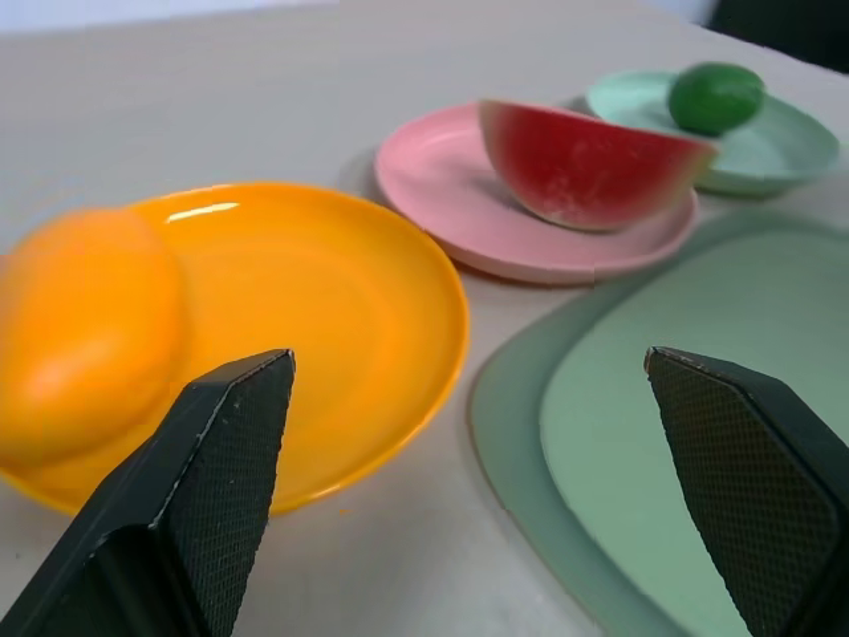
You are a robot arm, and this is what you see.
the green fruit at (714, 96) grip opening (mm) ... 68
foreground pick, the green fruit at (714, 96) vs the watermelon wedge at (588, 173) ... watermelon wedge
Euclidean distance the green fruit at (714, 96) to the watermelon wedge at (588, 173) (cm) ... 20.2
